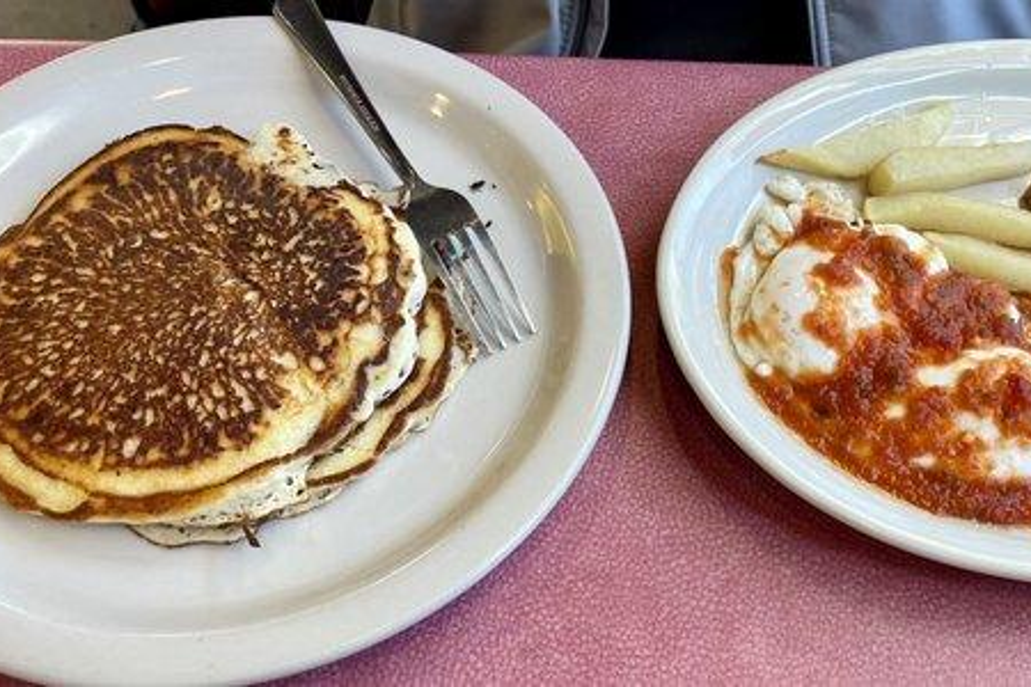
Operator: Taking the golden brown pancake near (367, 436) as the reference, how far behind it is the point at (628, 99) in depth?
Robot: About 5.6 in.
Operator: What's the depth of the french fry near (974, 220) in this frame?
Robot: About 27.6 in.
Operator: Give me the depth of the point at (498, 365).
Robot: About 25.9 in.
Operator: The fork tines are how far from the camera?
Robot: About 26.3 in.
Operator: Give me the depth of the point at (1022, 88).
Robot: About 30.0 in.
Operator: From the camera's point of view, is the point at (812, 156) more than 10 in away? Write 1 for yes and 0 for no.
Robot: 1
Operator: How far from the fork tines near (482, 289) is the golden brown pancake near (367, 436)?
Robot: About 3.1 in.
